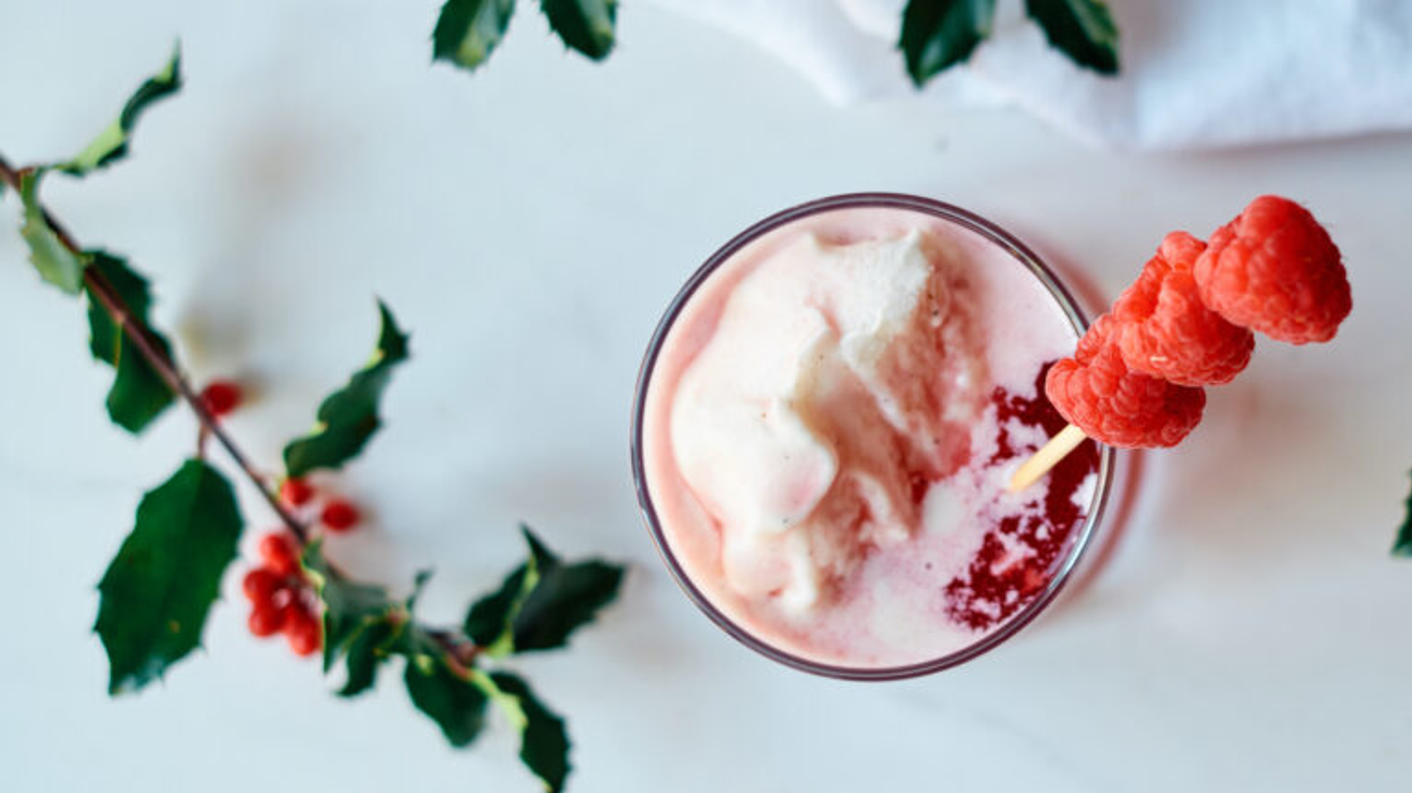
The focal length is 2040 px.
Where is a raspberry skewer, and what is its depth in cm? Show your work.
Pixel: (1193, 328)
Edge pixels: (1009, 479), (1322, 230)
Span in pixels = √((1322 - 1009)² + (479 - 230)²) = 400 px
Actual span ≈ 5.7 cm
Depth = focal length · actual span / span in pixels = 2040 · 5.7 / 400 = 29.1 cm
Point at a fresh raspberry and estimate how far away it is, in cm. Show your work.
Pixel: (1120, 396)
Edge pixels: (1055, 361), (1190, 431)
Span in pixels = √((1190 - 1055)² + (431 - 361)²) = 152 px
Actual span ≈ 2.3 cm
Depth = focal length · actual span / span in pixels = 2040 · 2.3 / 152 = 30.9 cm
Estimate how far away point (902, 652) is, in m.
0.36
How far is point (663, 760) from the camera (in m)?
0.41
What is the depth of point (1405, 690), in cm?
40.3
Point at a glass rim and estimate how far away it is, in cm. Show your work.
Pixel: (648, 501)
Edge pixels: (810, 203), (921, 674)
Span in pixels = √((921 - 810)² + (674 - 203)²) = 484 px
Actual span ≈ 8.4 cm
Depth = focal length · actual span / span in pixels = 2040 · 8.4 / 484 = 35.4 cm
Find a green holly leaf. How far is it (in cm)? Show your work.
Pixel: (166, 574)
Edge pixels: (118, 690), (212, 468)
Span in pixels = √((212 - 118)² + (690 - 468)²) = 241 px
Actual span ≈ 4.6 cm
Depth = focal length · actual span / span in pixels = 2040 · 4.6 / 241 = 38.9 cm
